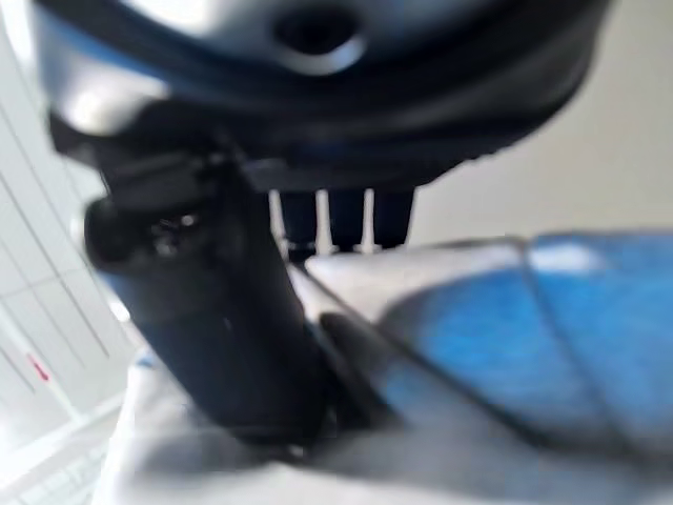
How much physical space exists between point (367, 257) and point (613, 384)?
0.230ft

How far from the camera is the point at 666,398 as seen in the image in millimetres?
65

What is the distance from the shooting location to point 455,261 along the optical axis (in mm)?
94

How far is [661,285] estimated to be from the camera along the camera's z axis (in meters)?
0.07

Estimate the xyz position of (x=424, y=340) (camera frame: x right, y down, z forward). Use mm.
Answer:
(23, 20, 84)

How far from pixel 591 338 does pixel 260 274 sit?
7.8cm

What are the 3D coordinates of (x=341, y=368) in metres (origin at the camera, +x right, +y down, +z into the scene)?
(0.001, 0.028, 0.084)

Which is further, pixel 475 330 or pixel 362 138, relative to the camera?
pixel 475 330

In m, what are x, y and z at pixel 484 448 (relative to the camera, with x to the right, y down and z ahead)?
(0.033, 0.041, 0.070)

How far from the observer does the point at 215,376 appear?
0.215 feet

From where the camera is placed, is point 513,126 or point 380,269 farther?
point 380,269

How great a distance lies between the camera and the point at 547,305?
8.1 centimetres

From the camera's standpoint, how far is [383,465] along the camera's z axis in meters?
0.07

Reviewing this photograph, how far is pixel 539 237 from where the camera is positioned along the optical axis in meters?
0.09

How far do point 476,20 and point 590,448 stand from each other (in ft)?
0.28

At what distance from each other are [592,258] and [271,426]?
0.09 meters

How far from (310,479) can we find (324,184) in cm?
6.8

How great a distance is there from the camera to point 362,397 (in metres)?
0.08

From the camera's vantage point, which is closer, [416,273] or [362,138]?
[362,138]

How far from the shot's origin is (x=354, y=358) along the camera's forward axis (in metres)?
0.08

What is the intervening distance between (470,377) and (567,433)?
2.1 centimetres
